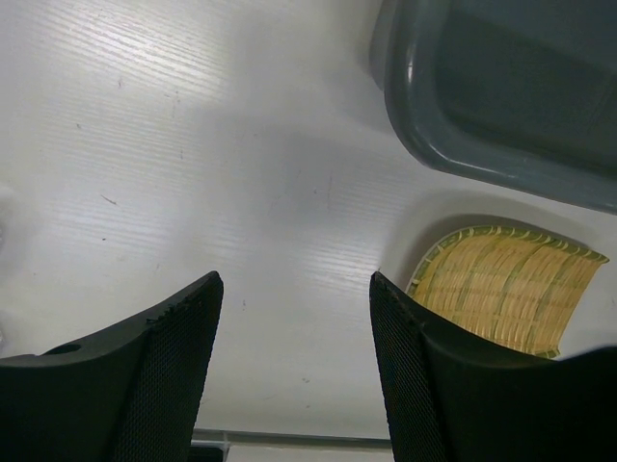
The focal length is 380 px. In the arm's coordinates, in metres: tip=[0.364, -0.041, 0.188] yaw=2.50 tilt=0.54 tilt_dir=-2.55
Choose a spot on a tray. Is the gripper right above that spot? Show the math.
Tray: at (506, 298)
Going straight down, the gripper lands at: (260, 177)
Error right in the picture ≈ 0.250 m
Error up in the picture ≈ -0.135 m
Picture right, in the arm's axes = (cos(yaw), sin(yaw)) = (cos(2.50), sin(2.50)) = (-0.801, 0.598)
Picture up, in the arm's axes = (-sin(yaw), cos(yaw)) = (-0.598, -0.801)
Move = error right · picture right + error up · picture up = 0.250 · (-0.801, 0.598) + (-0.135) · (-0.598, -0.801) = (-0.120, 0.258) m
Goal = tip + move = (0.364, -0.041) + (-0.120, 0.258) = (0.244, 0.217) m
Distance to move = √((-0.120)² + 0.258²) = 0.285 m
Lined up (within 0.02 m)? 0.285 ≥ 0.02, so no
